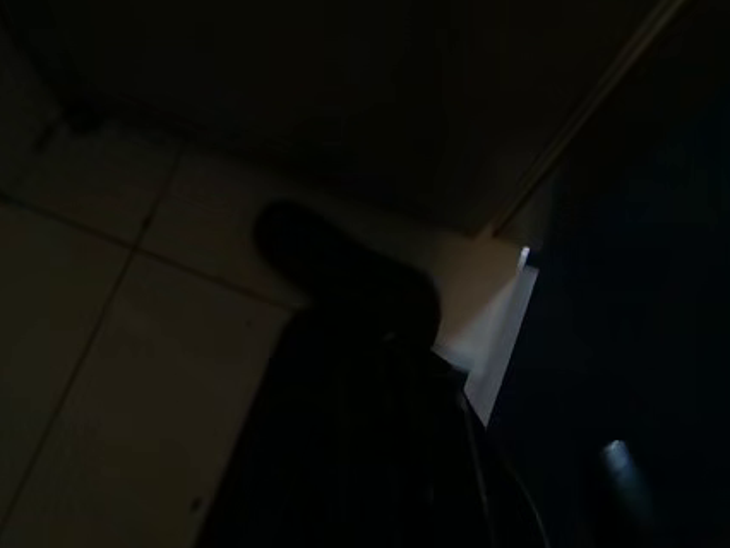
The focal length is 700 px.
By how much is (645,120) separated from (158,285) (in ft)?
1.457

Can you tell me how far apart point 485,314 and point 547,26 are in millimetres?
326

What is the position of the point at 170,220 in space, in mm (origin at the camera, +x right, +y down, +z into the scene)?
(-191, -53, 667)

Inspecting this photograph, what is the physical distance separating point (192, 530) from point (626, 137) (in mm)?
457

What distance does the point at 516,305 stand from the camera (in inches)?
25.37

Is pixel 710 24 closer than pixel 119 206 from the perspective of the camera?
Yes

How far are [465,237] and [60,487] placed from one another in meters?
0.432

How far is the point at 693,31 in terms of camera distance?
0.334 meters

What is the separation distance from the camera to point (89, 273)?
25.59 inches

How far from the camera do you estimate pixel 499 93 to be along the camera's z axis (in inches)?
16.78

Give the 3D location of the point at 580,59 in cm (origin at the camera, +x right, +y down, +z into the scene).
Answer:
(11.5, -11.6, 37.6)

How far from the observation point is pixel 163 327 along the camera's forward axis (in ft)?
2.089

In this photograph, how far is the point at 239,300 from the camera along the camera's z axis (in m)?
0.646

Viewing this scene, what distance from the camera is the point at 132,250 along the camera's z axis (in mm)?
658

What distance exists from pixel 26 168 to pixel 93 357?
210mm

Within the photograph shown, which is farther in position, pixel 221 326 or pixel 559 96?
pixel 221 326

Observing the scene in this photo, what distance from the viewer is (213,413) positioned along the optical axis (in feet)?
2.016

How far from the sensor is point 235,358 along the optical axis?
0.630 metres

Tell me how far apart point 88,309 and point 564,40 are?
1.588 ft

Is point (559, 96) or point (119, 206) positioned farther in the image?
point (119, 206)

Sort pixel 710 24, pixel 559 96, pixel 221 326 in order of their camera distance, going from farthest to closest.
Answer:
pixel 221 326, pixel 559 96, pixel 710 24

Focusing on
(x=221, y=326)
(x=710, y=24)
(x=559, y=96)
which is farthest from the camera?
(x=221, y=326)

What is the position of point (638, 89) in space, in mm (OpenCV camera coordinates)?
(150, -101, 384)
